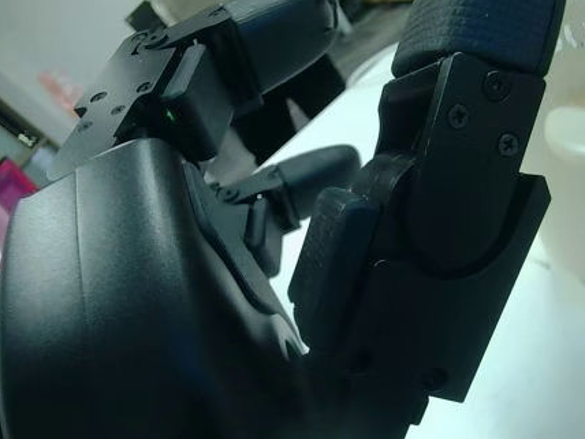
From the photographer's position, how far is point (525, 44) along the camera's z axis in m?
0.066

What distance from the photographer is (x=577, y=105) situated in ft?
0.365

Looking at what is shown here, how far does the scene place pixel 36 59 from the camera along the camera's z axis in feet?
9.819

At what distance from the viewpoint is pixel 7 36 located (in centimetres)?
292.0

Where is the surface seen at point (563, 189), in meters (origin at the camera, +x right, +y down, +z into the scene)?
(0.097, -0.011, 0.142)

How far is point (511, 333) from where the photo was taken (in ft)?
0.629

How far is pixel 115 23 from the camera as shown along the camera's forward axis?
2858 millimetres

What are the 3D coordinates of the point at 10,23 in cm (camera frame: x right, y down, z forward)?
(-187.8, -129.7, 287.3)

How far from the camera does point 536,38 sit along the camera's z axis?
0.216 feet

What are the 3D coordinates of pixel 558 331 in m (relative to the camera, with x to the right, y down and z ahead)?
(0.123, 0.052, 0.179)

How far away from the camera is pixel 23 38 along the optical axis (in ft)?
9.607

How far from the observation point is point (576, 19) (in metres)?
0.095
